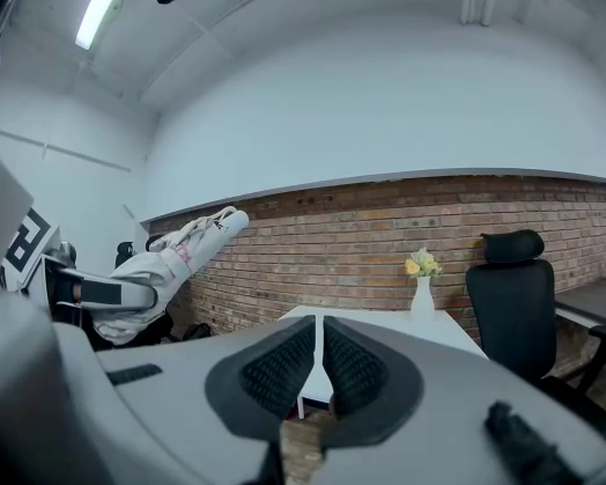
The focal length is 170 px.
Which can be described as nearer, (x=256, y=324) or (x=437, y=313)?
(x=437, y=313)

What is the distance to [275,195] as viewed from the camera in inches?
44.86

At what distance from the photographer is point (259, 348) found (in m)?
0.073

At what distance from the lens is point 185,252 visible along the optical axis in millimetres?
202

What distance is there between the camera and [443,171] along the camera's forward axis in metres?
0.639

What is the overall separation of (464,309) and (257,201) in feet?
4.647

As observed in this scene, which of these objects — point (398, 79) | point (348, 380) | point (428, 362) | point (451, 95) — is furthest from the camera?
point (398, 79)

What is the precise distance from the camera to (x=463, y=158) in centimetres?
56.5

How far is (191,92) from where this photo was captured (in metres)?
1.475

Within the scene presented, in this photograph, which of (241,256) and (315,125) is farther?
(241,256)

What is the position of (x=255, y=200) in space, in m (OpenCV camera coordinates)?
(-0.346, -0.294, 1.213)

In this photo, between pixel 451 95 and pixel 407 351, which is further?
pixel 451 95

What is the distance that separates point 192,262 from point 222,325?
1.395 m

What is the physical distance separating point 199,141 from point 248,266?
1178mm

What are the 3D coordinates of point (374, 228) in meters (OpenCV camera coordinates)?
(0.375, -0.071, 0.873)

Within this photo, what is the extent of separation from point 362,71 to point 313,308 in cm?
146.3

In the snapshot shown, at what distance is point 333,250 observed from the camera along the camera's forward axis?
0.962 m

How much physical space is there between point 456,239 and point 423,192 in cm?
29.3

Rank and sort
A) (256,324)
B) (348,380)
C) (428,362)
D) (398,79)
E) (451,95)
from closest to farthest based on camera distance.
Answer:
(428,362) → (348,380) → (451,95) → (398,79) → (256,324)

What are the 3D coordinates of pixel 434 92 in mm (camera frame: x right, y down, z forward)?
(689, -801, 590)

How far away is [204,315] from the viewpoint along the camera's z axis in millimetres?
1427

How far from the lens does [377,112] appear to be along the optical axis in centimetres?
72.4

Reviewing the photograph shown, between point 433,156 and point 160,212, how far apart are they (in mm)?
2319
